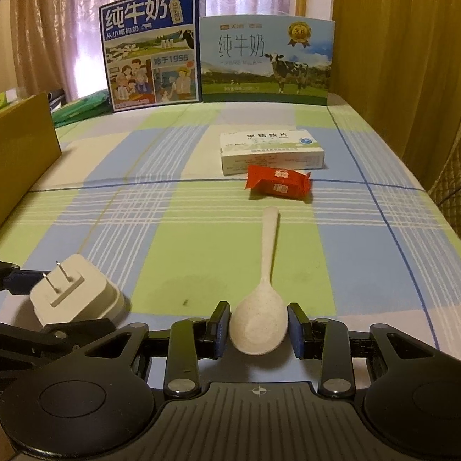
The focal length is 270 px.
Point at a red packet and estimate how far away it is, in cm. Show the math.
Pixel: (272, 181)
Edge pixels: (247, 178), (310, 186)
Size in pixels = √((310 − 247)² + (186 − 178)²) = 64 px
Actual size ≈ 6.6 cm
Depth = focal length × actual size ÷ size in pixels = 270 × 6.6 ÷ 64 = 27.8 cm
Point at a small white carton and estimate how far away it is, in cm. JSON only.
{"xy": [290, 149], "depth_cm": 29.6}
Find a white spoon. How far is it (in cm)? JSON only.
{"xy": [258, 321], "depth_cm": 14.5}
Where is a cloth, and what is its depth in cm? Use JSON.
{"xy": [138, 195], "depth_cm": 27.4}
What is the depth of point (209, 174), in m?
0.30
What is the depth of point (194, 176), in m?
0.30
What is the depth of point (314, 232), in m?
0.24
